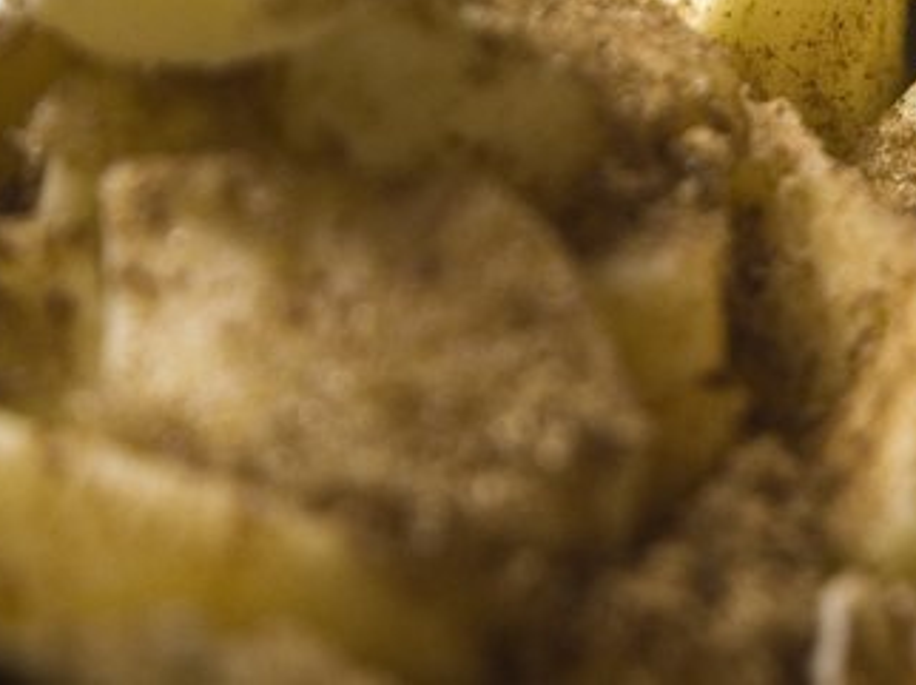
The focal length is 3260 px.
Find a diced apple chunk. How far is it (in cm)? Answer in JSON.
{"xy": [376, 365], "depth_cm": 13.9}
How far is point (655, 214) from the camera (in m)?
0.15
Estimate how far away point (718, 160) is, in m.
0.16
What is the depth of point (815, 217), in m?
0.16
